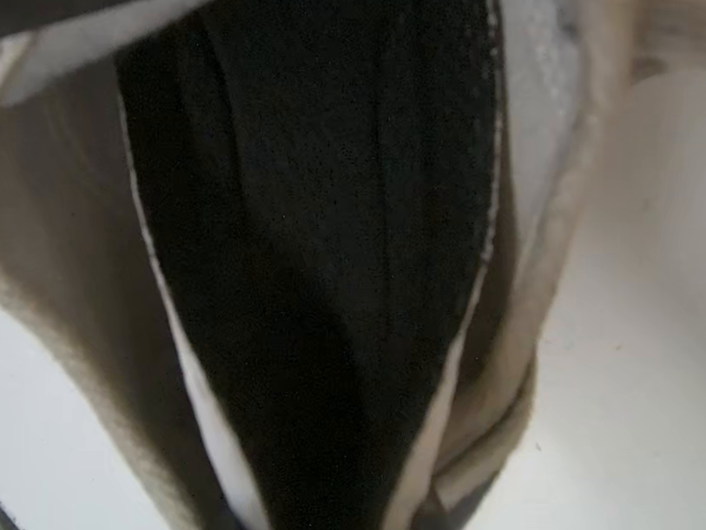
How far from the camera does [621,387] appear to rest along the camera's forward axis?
0.581 ft

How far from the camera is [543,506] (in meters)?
0.191

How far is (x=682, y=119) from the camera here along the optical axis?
15.1 cm

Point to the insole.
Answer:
(313, 210)

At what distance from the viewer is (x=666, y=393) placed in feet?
0.582

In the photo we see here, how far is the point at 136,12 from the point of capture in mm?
72

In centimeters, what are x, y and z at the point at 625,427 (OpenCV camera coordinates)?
(7.7, 4.1, 18.1)

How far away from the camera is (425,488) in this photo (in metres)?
0.088

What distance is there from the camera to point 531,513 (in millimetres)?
192

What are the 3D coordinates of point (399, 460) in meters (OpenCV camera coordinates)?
(0.006, 0.025, 0.089)

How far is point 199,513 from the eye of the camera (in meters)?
0.092
